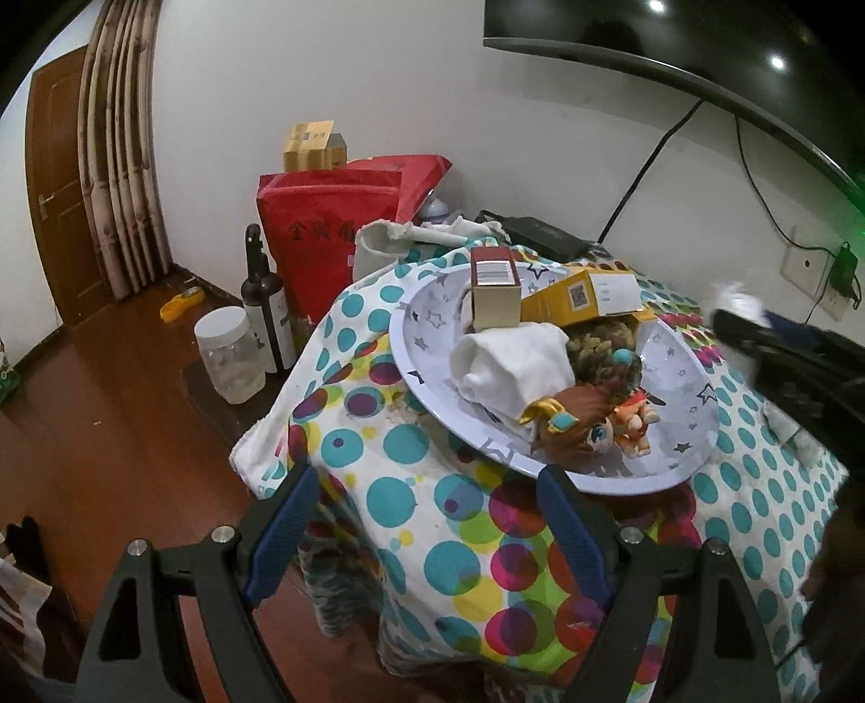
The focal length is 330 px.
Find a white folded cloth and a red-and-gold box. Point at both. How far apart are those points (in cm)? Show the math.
White folded cloth: at (513, 362), depth: about 16.6 cm
Red-and-gold box: at (494, 289), depth: about 18.1 cm
Offset in the image plane: about 4.2 cm
Depth offset = 18.1 - 16.6 = 1.5 cm
Total distance = sqrt(offset in the image plane^2 + depth offset^2) = sqrt(4.2^2 + 1.5^2) = 4.5 cm
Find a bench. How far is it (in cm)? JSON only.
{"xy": [389, 514], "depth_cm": 14.3}
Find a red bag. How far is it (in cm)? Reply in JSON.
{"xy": [330, 227], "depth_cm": 34.1}
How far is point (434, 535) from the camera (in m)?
0.14
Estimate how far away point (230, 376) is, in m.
0.36
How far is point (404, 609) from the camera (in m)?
0.13
